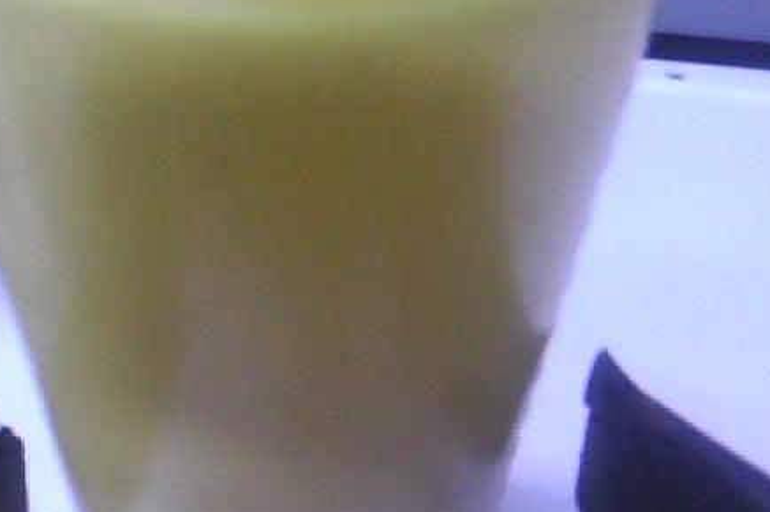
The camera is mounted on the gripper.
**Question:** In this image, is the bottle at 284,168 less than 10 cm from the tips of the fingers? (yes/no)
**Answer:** Yes.

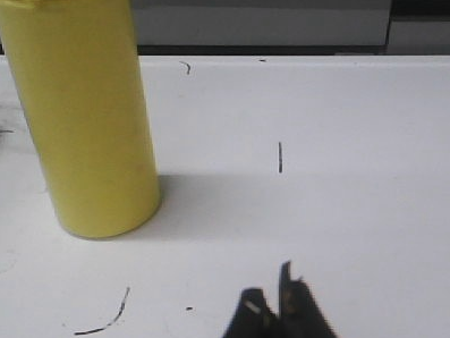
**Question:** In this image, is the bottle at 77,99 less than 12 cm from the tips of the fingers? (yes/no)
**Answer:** No.

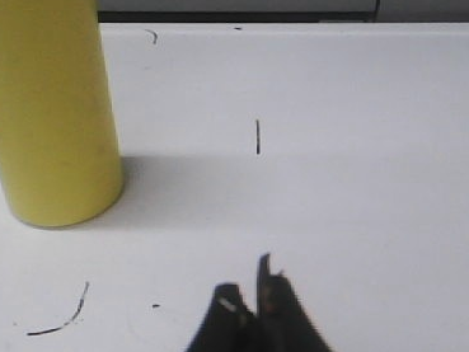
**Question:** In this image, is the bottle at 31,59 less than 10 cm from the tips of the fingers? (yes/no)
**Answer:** No.

